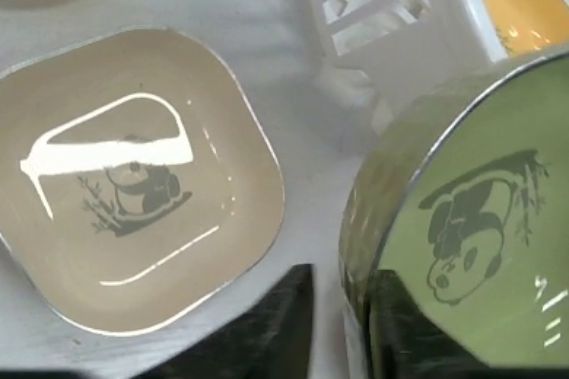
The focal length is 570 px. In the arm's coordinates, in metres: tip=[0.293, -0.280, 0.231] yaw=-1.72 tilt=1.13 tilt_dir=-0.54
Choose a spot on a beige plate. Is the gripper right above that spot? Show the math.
Beige plate: at (127, 197)
Where the gripper would land: (342, 281)
Error right in the picture ≈ 0.004 m
Error up in the picture ≈ 0.044 m
Picture right, in the arm's axes = (cos(yaw), sin(yaw)) = (cos(-1.72), sin(-1.72)) = (-0.149, -0.989)
Picture up, in the arm's axes = (-sin(yaw), cos(yaw)) = (0.989, -0.149)
Move = error right × picture right + error up × picture up = 0.004 × (-0.149, -0.989) + 0.044 × (0.989, -0.149) = (0.043, -0.011) m
Goal = tip + move = (0.293, -0.280) + (0.043, -0.011) = (0.336, -0.291) m
Length of the move = √(0.043² + (-0.011)²) = 0.044 m
Lined up (within 0.02 m)? 0.044 ≥ 0.02, so no
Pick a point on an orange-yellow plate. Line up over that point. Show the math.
Orange-yellow plate: at (527, 0)
Where the gripper would land: (342, 281)
Error right in the picture ≈ 0.307 m
Error up in the picture ≈ 0.233 m
Picture right, in the arm's axes = (cos(yaw), sin(yaw)) = (cos(-1.72), sin(-1.72)) = (-0.149, -0.989)
Picture up, in the arm's axes = (-sin(yaw), cos(yaw)) = (0.989, -0.149)
Move = error right × picture right + error up × picture up = 0.307 × (-0.149, -0.989) + 0.233 × (0.989, -0.149) = (0.185, -0.338) m
Goal = tip + move = (0.293, -0.280) + (0.185, -0.338) = (0.478, -0.618) m
Length of the move = √(0.185² + (-0.338)²) = 0.385 m
Already lined up (within 0.02 m)? 0.385 ≥ 0.02, so no
